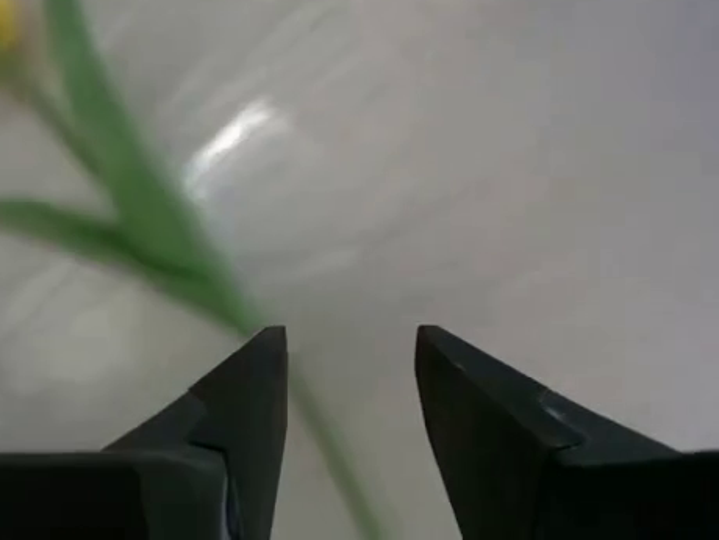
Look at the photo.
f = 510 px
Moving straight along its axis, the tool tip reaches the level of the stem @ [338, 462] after 5 centimetres.
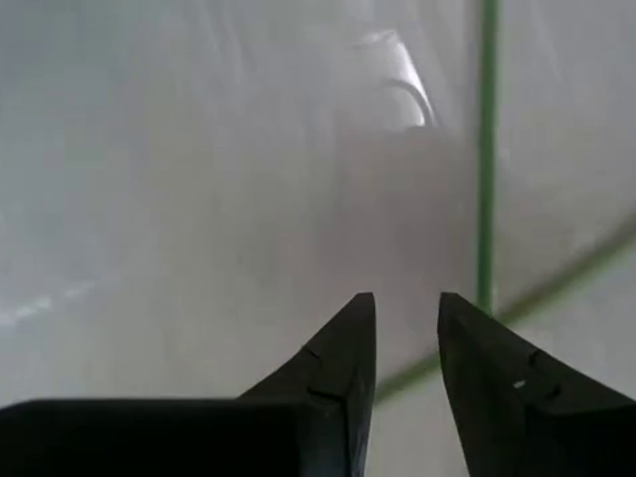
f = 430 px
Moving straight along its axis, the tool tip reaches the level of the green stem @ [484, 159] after 3 centimetres.
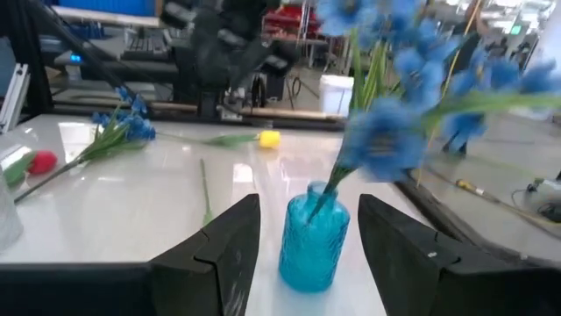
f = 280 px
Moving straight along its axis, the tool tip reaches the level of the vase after 13 centimetres.
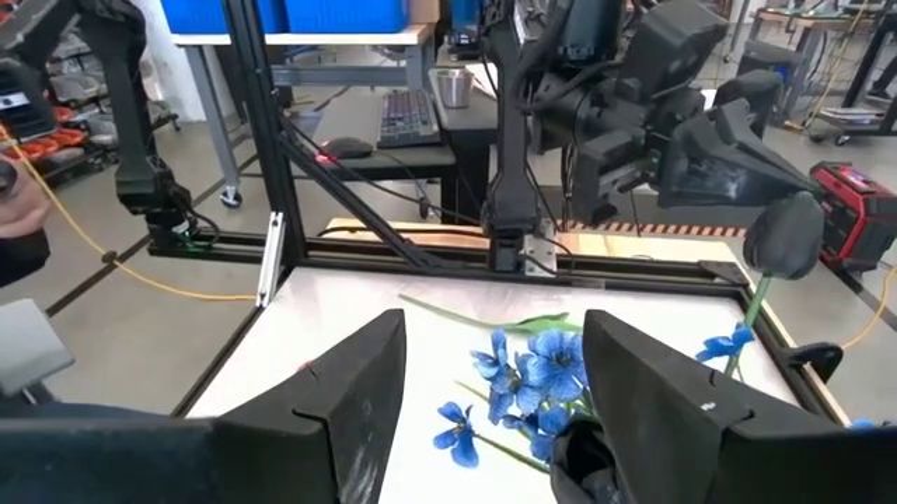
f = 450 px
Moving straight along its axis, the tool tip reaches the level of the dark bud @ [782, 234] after 16 centimetres.
